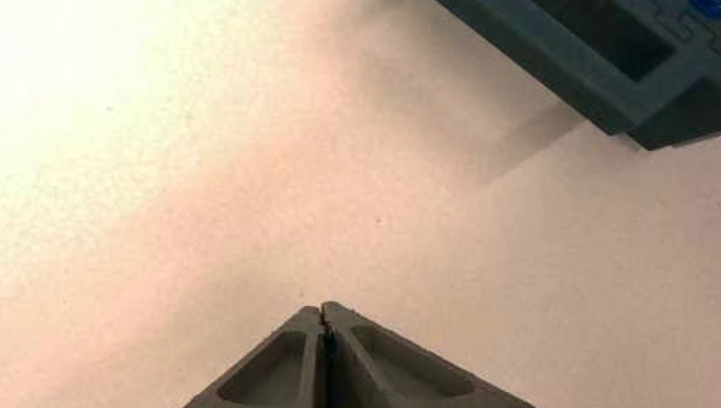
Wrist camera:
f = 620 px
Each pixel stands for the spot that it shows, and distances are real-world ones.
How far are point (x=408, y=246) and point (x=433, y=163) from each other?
about 1.8 in
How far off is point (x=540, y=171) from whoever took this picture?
about 13.7 in
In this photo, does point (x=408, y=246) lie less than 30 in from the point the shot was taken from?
yes
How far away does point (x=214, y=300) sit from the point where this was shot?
about 12.1 in
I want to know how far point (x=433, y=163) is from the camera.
about 13.2 in
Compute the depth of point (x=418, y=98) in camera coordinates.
about 13.3 in
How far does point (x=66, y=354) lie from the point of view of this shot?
about 11.4 in
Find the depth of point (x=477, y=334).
about 13.1 in
